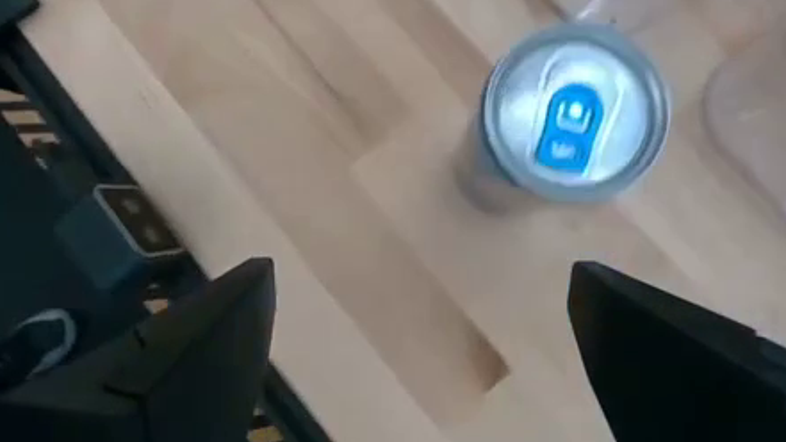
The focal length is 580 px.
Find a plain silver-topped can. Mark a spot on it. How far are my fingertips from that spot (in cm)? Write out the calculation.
Where the fingertips would meet: at (426, 275), depth ≈ 10.9 cm
Plain silver-topped can: at (567, 136), depth ≈ 16.5 cm
Forward = object depth − fingertip depth = 16.5 − 10.9 = 5.6 cm
Right of the fingertips ≈ 4.6 cm
Down from the fingertips ≈ -3.0 cm
Distance = √(forward² + right² + down²) = √(5.6² + 4.6² + (-3.0)²) = 7.8 cm
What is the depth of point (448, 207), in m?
0.297
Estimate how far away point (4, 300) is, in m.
1.167
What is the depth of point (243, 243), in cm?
30.4
